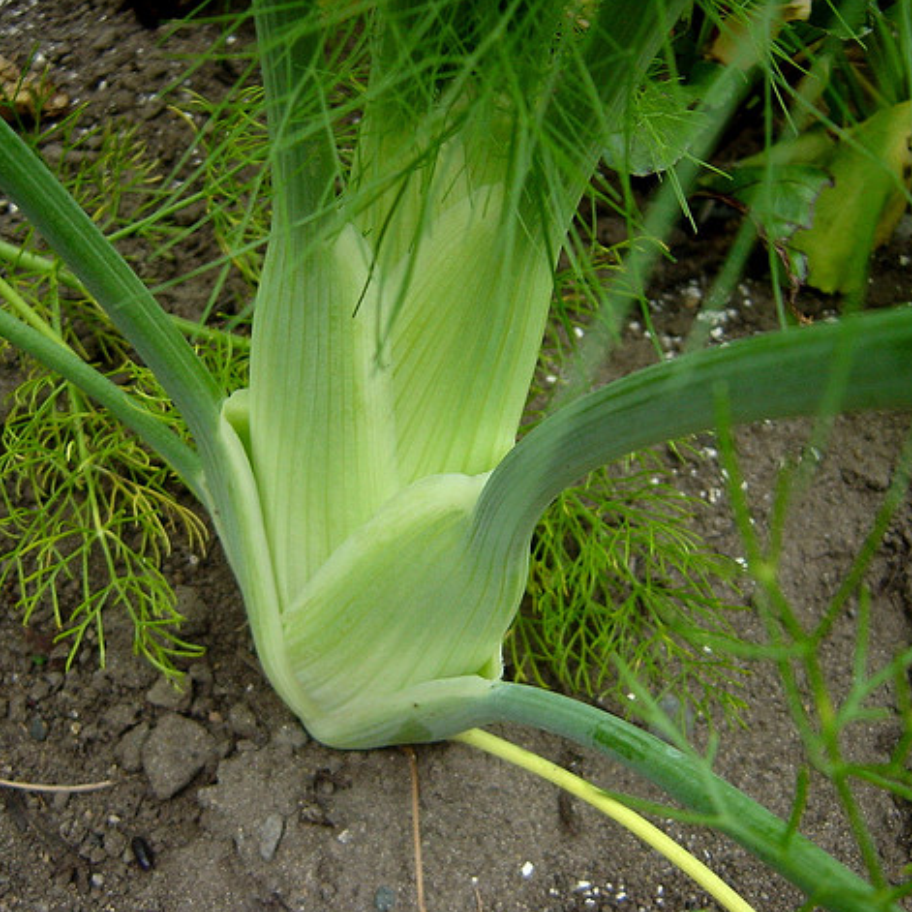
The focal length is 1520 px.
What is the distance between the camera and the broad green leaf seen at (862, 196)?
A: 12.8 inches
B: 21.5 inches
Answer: B
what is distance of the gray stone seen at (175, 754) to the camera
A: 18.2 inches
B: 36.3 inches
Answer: A
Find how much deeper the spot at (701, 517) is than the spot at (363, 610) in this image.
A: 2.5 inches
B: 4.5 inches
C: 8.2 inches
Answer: B
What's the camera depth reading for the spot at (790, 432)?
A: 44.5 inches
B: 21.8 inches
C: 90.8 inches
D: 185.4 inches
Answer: B
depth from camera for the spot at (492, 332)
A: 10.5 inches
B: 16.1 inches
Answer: B
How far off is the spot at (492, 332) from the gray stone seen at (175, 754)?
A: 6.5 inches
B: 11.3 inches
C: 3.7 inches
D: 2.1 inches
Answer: A
